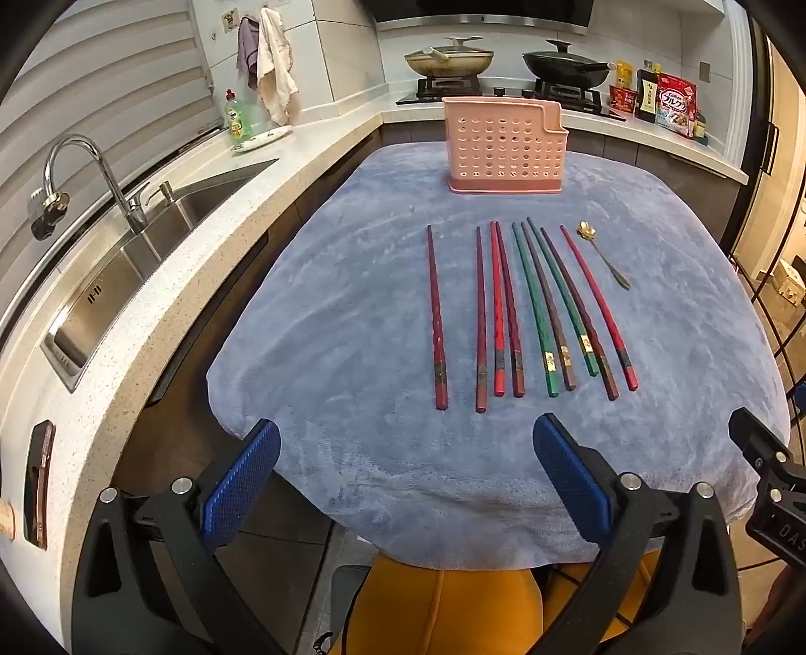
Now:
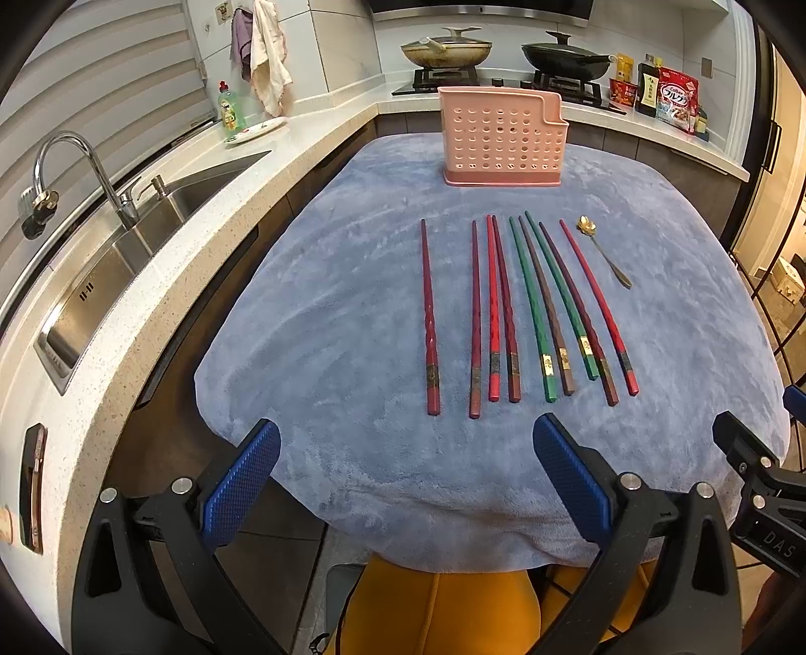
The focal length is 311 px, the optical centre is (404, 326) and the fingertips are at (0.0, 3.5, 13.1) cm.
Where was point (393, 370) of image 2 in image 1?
[403, 367]
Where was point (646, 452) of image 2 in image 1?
[646, 443]
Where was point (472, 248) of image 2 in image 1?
[476, 252]
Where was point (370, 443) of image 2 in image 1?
[381, 436]
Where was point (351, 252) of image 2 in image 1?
[360, 257]
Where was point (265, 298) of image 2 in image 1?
[277, 300]
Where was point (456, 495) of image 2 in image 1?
[464, 485]
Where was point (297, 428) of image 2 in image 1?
[311, 423]
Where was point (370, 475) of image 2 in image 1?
[381, 467]
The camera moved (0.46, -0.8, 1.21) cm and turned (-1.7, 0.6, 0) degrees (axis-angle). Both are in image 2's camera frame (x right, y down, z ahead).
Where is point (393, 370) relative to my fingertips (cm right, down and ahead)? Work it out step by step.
In image 1: (403, 367)
Lens distortion: small
Corrected for the turn = (403, 367) rotated by (1.7, -0.6, 0) degrees = (400, 358)
Disparity in y = 358 − 370 = -12 px
Pixels from centre = 358 − 326 = 32 px
Depth = (focal length × move down − pixels from centre × move ahead) ÷ disparity = (311 × (-0.8) − 32 × 1.21) ÷ (-12) = (-248.8 − 38.72) ÷ (-12) = -287.52 ÷ (-12) = 24.0 cm
Right of the camera = (x − centre x) × depth ÷ focal length = (393 − 404) × 24.0 ÷ 311 = -0.8 cm
Down from the camera = (y − centre y) × depth ÷ focal length = (370 − 326) × 24.0 ÷ 311 = 3.4 cm
Offset = (right, down, depth) − fingertips = (-0.8, 3.4, 24.0) − (0.0, 3.5, 13.1) = (-0.8, -0.1, 10.9) cm
If I closed now, would that point be between the fingertips? no
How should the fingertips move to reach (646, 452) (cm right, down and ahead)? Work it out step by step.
In image 1: (646, 443)
Lens distortion: too large to triangulate
Depth by eye ≈ 16.6 cm
Right of the camera ≈ 18.3 cm
Down from the camera ≈ 9.4 cm
Offset = (right, down, depth) − fingertips = (18.3, 9.4, 16.6) − (0.0, 3.5, 13.1) = (18.3, 5.9, 3.5) cm
If I closed now, would that point be between the fingertips? no
